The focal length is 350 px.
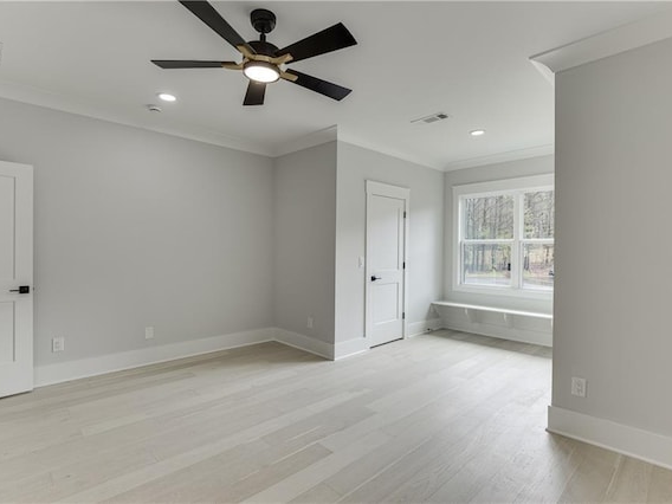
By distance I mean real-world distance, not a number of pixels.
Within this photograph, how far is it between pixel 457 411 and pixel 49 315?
3.78 metres

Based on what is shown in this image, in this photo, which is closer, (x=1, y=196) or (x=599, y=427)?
(x=599, y=427)

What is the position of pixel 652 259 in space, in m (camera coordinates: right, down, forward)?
(1.96, 0.05, 2.20)

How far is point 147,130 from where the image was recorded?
3.92m

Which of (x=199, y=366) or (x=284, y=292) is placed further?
(x=284, y=292)

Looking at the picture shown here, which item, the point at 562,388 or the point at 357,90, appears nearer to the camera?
the point at 562,388

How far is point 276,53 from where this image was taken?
6.83 feet

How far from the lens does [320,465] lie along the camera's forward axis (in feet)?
7.04

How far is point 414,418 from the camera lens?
2.76 meters

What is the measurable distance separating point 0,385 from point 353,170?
3987mm

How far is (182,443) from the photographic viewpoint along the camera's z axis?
2377 mm

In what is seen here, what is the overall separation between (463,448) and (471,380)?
133 cm

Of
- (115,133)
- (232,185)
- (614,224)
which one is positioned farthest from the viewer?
(232,185)

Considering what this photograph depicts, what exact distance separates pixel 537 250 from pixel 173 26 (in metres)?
5.00

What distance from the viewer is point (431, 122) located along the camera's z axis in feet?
12.8

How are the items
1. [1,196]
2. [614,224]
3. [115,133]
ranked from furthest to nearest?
[115,133] > [1,196] > [614,224]

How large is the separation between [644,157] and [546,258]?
298cm

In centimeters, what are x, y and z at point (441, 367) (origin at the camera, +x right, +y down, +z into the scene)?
(117, 128, 393)

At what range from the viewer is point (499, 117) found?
3760 millimetres

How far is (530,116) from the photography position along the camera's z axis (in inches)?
147

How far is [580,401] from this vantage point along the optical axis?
2456 mm

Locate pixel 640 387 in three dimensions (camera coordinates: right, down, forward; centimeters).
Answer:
(191, 85, 223)

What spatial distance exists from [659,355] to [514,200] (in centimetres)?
346
